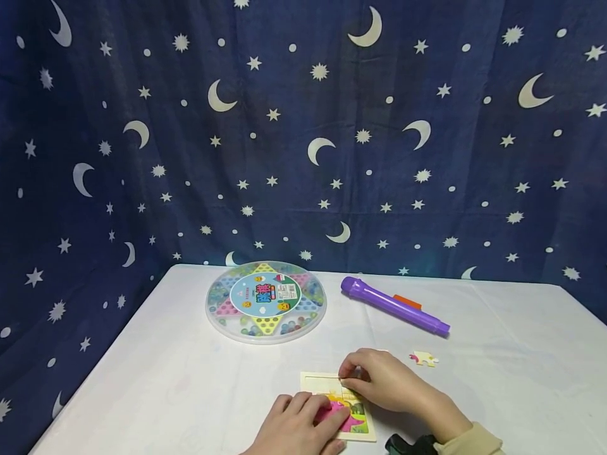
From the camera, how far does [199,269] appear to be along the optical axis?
31.60 inches

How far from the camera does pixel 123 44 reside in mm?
559

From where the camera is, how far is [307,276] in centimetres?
77.6

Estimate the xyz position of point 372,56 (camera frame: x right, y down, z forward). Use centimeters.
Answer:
(13.2, -37.3, 59.8)

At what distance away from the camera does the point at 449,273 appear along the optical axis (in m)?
0.821

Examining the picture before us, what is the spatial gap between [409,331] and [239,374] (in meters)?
0.356

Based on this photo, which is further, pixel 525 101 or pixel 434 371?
pixel 525 101

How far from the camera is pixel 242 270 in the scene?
0.789m

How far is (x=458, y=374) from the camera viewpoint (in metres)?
0.562

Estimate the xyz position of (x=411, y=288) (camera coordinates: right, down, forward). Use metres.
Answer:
(0.259, 0.165, 0.756)

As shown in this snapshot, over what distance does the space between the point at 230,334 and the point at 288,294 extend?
0.170m

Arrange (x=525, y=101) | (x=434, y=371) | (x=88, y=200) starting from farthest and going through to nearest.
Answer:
(x=525, y=101) → (x=434, y=371) → (x=88, y=200)

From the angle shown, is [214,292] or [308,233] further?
[308,233]

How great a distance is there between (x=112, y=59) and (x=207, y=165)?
28.9 cm

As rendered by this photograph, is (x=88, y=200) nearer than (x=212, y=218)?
Yes

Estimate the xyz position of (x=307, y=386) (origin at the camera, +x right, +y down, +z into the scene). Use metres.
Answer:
(0.005, 0.303, 0.511)

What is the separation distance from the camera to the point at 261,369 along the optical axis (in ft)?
1.748

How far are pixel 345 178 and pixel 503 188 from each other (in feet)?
1.158

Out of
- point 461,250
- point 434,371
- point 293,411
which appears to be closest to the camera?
point 293,411

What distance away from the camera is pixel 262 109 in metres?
0.628

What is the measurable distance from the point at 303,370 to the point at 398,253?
16.31 inches

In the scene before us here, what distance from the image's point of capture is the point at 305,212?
2.442 ft

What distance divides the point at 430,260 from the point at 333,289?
27.1 cm
